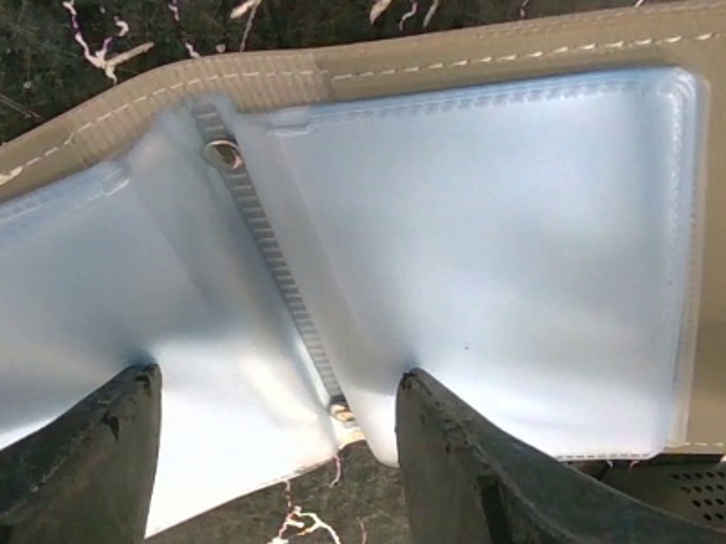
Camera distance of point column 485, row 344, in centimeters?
13.9

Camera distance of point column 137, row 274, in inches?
4.8

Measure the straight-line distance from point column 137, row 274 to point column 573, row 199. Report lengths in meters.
0.067

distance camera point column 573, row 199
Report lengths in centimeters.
11.5

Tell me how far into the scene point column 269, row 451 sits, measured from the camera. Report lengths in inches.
6.6

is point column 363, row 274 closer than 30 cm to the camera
yes

